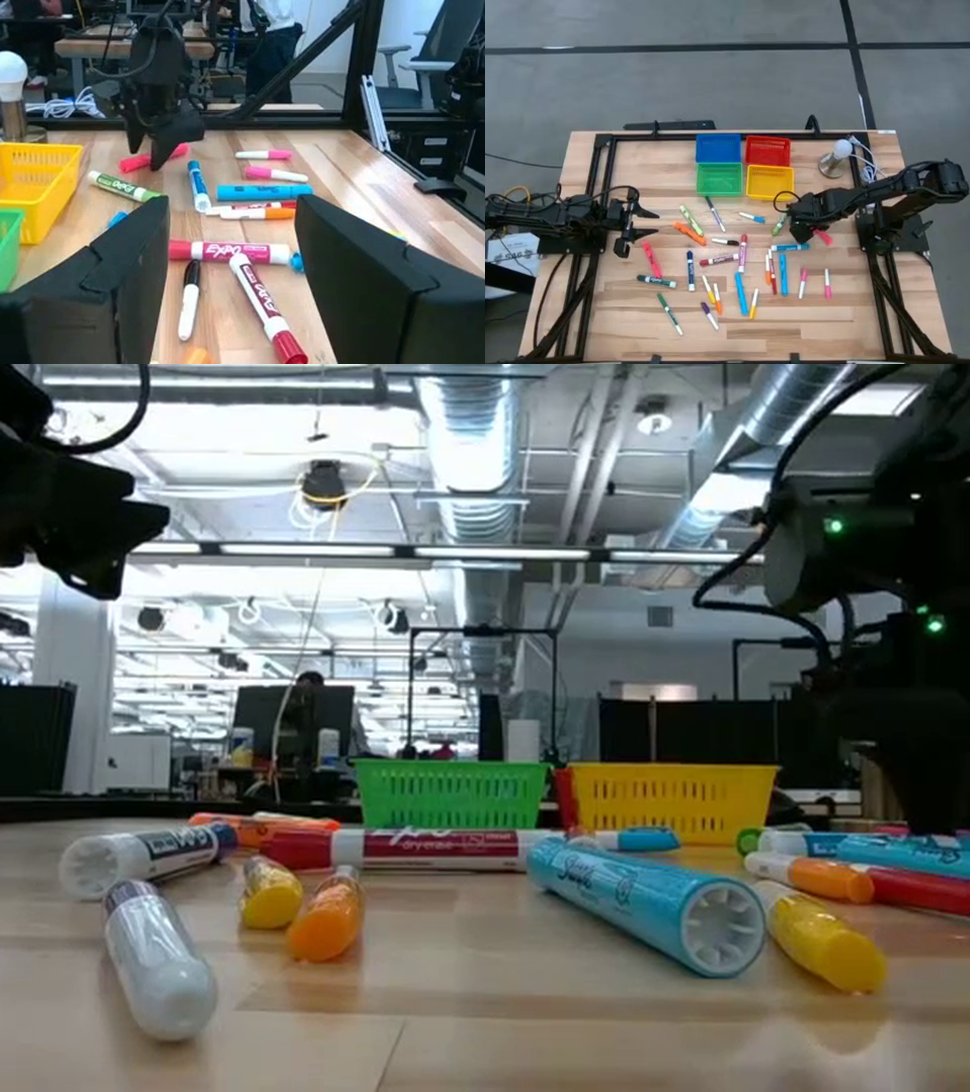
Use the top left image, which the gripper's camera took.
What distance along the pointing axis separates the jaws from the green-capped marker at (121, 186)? 35.8cm
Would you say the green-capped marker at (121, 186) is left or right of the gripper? left
